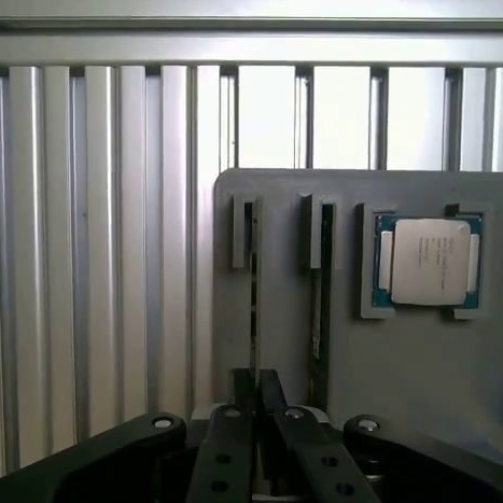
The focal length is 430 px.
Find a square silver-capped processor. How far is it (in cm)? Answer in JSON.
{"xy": [431, 247], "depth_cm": 20.3}
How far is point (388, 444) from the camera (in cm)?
9.4
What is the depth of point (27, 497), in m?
0.074
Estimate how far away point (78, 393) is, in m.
0.230
